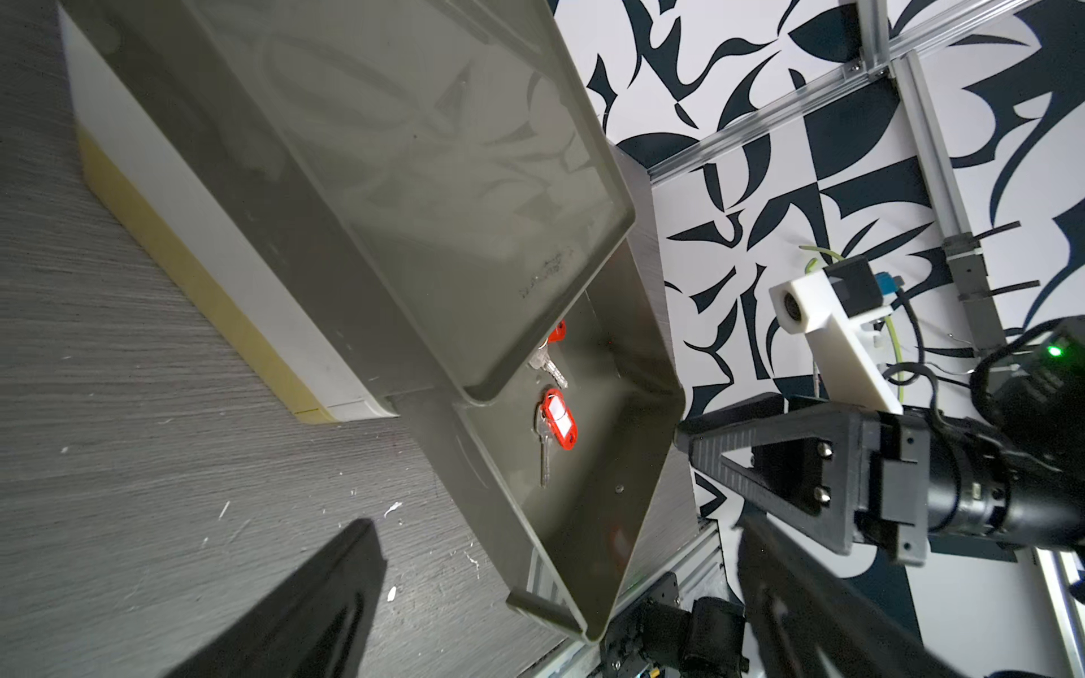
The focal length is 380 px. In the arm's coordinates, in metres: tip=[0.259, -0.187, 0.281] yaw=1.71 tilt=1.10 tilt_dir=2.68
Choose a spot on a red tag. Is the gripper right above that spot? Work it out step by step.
Red tag: pixel (555, 413)
Going straight down, the gripper lands at: (273, 501)
Error right in the picture ≈ 0.125 m
Error up in the picture ≈ 0.054 m
Picture right, in the arm's axes = (cos(yaw), sin(yaw)) = (cos(1.71), sin(1.71)) = (-0.139, 0.990)
Picture up, in the arm's axes = (-sin(yaw), cos(yaw)) = (-0.990, -0.139)
Move = error right · picture right + error up · picture up = 0.125 · (-0.139, 0.990) + 0.054 · (-0.990, -0.139) = (-0.071, 0.116) m
New position = tip + move = (0.259, -0.187) + (-0.071, 0.116) = (0.188, -0.071) m
Distance to move = √((-0.071)² + 0.116²) = 0.136 m
Lined up (within 0.02 m)? 0.136 ≥ 0.02, so no
